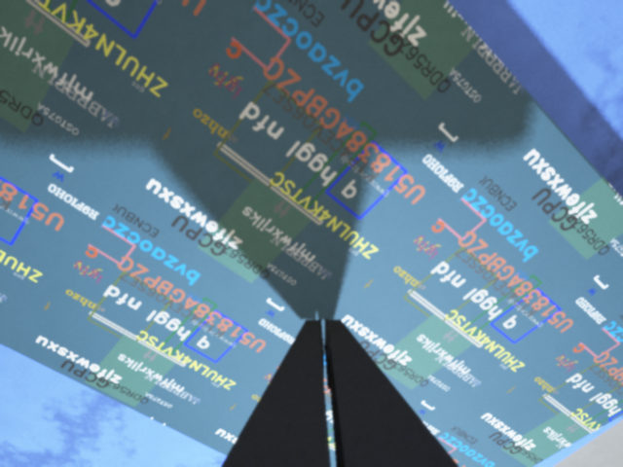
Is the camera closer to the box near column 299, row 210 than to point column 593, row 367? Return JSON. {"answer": true}
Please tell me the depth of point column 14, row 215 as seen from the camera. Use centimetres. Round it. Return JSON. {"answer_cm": 12}
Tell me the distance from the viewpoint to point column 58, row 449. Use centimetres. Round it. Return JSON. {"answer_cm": 22}
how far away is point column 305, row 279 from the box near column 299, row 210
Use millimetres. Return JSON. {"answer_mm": 25}
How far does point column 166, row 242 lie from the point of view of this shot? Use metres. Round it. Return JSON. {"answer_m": 0.13}
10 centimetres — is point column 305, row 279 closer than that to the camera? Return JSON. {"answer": false}
